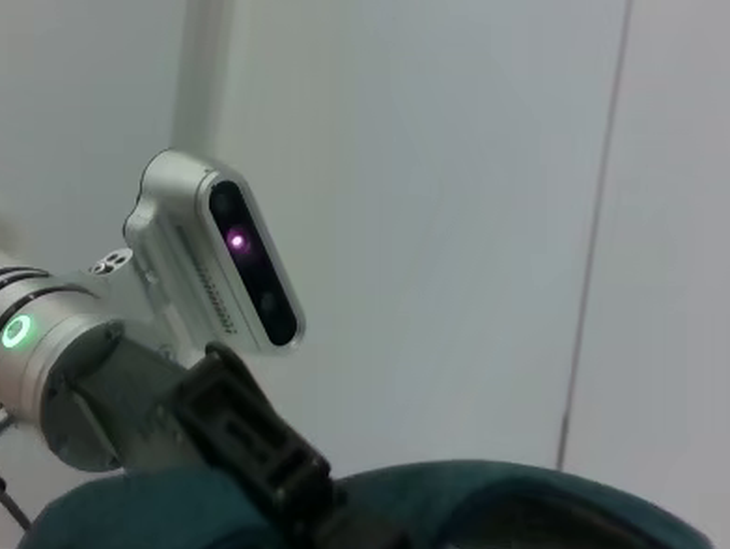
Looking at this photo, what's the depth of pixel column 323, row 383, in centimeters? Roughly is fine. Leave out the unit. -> 102
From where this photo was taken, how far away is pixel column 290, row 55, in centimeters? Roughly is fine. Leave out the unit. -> 113
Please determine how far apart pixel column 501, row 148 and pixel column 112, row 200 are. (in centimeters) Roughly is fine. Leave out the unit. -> 81
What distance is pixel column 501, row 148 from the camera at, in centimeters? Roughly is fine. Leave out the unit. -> 80
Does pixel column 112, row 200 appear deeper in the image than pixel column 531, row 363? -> yes
